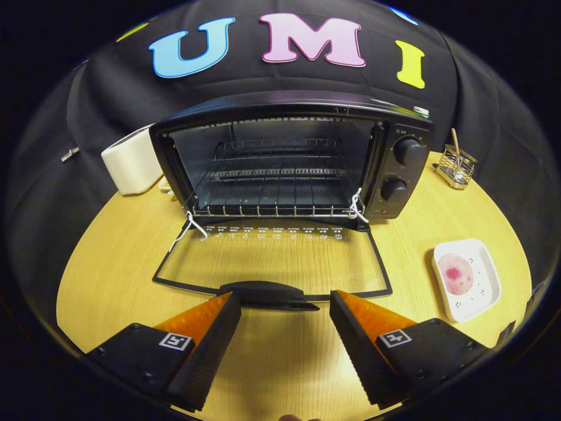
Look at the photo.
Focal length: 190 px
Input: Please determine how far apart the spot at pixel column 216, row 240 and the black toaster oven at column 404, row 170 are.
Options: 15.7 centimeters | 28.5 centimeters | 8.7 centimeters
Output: 28.5 centimeters
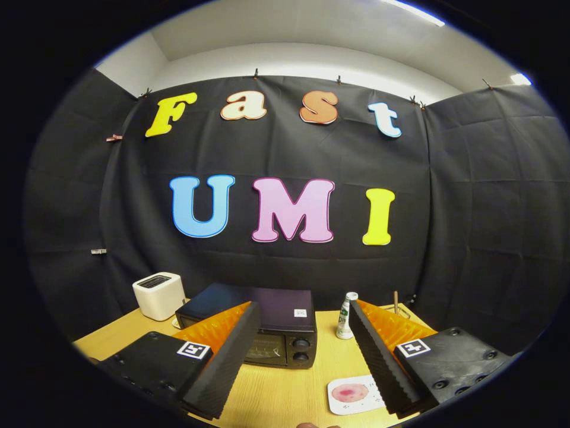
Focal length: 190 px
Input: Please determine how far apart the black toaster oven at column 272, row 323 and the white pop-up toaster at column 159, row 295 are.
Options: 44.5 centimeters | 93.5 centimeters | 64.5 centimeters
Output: 44.5 centimeters
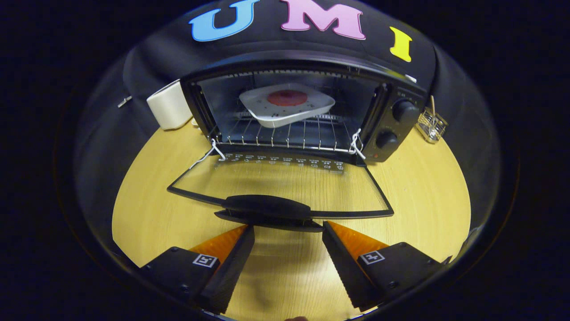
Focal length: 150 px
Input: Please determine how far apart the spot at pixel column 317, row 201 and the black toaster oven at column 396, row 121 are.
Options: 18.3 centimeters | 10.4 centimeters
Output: 18.3 centimeters
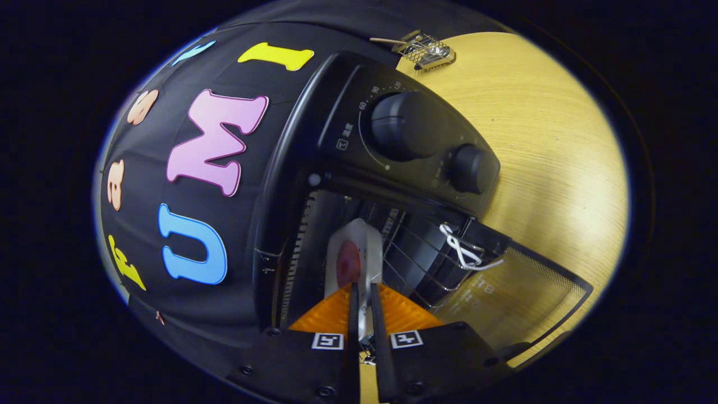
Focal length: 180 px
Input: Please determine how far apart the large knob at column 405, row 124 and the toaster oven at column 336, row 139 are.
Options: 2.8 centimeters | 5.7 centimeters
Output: 2.8 centimeters
